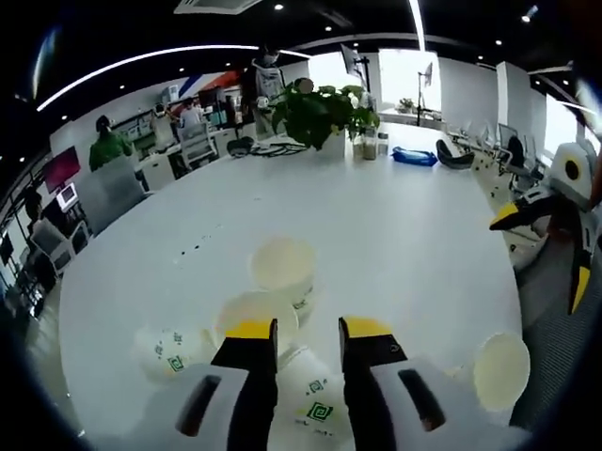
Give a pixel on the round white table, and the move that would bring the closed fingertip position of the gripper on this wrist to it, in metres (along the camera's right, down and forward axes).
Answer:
(395, 225), offset (0.174, -0.048, 0.229)

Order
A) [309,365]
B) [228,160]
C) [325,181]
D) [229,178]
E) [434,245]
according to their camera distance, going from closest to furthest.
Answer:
[309,365] → [434,245] → [325,181] → [229,178] → [228,160]

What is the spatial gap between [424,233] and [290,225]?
0.863 ft

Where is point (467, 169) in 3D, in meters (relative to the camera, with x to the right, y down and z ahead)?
(0.643, -0.219, 0.569)

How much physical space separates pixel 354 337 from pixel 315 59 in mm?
6610

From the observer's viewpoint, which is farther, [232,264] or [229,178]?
[229,178]

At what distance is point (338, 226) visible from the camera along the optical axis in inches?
14.61

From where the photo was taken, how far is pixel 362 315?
0.22 meters

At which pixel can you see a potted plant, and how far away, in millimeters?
(324, 114), 540 millimeters

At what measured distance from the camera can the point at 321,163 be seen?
0.67 metres

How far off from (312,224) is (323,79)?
19.801 ft

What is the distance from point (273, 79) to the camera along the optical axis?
1.28 m

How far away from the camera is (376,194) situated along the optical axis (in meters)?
0.46

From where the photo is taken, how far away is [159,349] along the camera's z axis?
0.13 m

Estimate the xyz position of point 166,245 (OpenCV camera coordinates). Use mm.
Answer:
(-320, 48, 375)

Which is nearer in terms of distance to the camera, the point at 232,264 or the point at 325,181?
the point at 232,264

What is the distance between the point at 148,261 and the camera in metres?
0.34

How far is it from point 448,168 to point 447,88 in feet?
17.16

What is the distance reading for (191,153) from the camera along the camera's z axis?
2.32 metres
